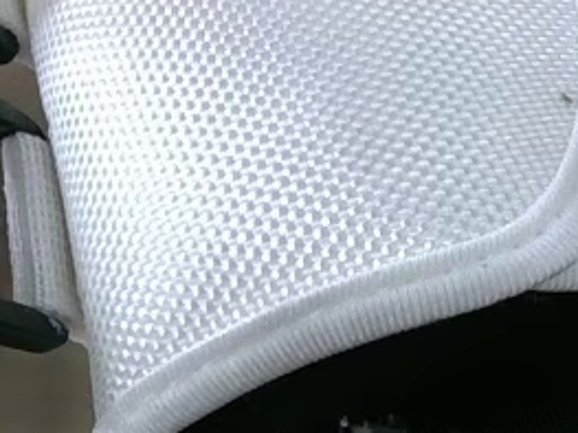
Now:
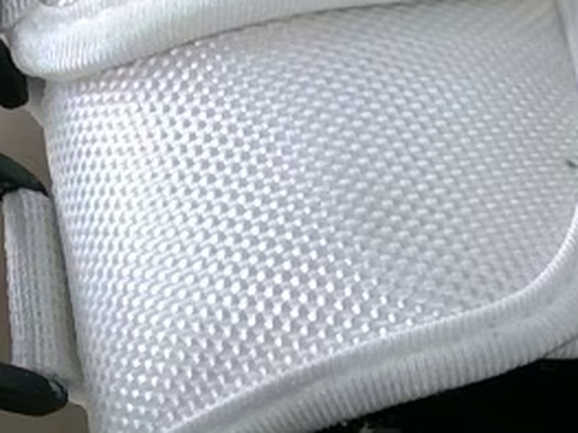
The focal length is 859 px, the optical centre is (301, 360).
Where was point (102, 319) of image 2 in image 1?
[100, 253]
